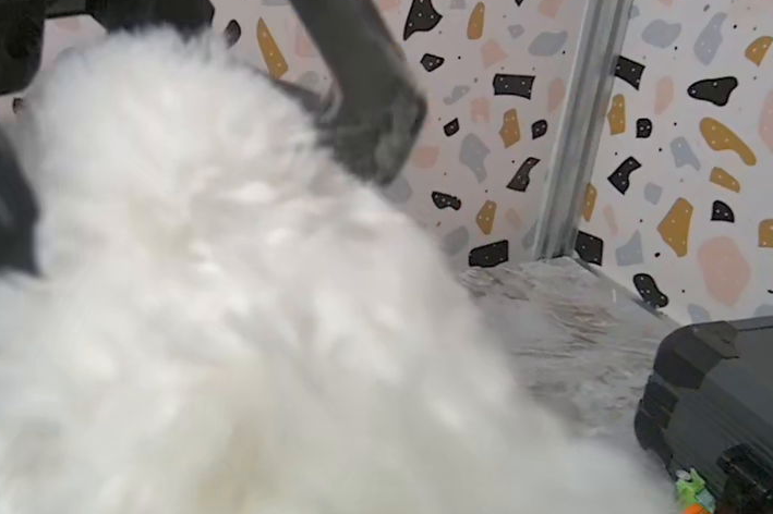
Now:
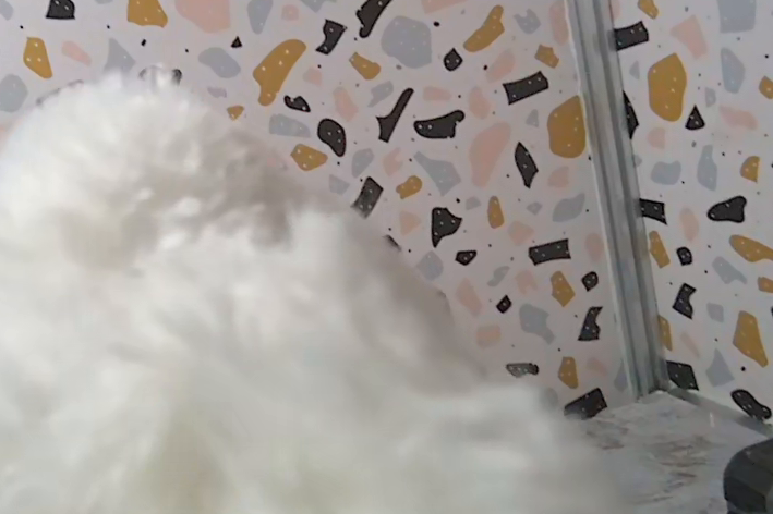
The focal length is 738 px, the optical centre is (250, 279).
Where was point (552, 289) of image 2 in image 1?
[501, 126]
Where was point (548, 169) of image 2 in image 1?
out of view
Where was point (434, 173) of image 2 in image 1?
out of view
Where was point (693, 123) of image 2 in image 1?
out of view
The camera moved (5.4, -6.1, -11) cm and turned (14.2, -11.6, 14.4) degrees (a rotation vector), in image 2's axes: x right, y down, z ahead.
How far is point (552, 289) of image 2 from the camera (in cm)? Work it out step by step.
Same point in image 1: (501, 126)
Lens distortion: small, but non-square pixels can throw off triangulation
Depth by eye ≈ 88.9 cm
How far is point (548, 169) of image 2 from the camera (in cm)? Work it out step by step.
Same point in image 1: out of view, so can't triangulate
Depth by eye ≈ 86.8 cm
